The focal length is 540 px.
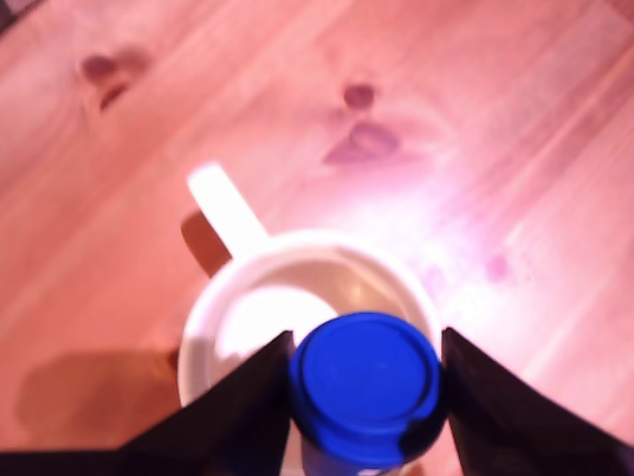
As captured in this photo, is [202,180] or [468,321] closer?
[202,180]

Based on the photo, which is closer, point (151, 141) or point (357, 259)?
point (357, 259)

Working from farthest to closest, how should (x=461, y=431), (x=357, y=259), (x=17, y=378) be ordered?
(x=17, y=378) > (x=357, y=259) > (x=461, y=431)

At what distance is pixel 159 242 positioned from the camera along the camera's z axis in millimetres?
260

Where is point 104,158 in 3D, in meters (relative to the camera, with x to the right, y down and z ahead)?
(-0.103, -0.039, 0.265)

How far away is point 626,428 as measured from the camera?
0.818ft

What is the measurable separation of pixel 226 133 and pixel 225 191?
91 millimetres

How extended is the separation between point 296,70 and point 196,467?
229 mm

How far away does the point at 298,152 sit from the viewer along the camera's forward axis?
0.267 meters

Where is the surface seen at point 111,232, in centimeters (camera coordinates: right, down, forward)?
(-9.7, -0.3, 26.0)

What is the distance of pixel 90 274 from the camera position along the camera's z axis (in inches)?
10.13

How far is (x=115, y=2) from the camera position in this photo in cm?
27.7

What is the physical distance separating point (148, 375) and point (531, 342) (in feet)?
0.588

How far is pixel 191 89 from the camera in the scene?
271 millimetres

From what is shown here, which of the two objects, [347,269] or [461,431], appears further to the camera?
[347,269]

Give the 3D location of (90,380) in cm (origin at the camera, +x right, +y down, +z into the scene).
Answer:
(-10.2, 6.4, 25.0)

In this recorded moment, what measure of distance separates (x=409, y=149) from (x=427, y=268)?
0.060m

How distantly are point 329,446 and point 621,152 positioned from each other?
24.4 centimetres

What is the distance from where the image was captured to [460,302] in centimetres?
25.7

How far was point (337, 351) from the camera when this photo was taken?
104mm

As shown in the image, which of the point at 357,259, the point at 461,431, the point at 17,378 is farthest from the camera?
the point at 17,378

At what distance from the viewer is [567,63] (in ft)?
0.904

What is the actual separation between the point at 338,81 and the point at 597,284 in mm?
163
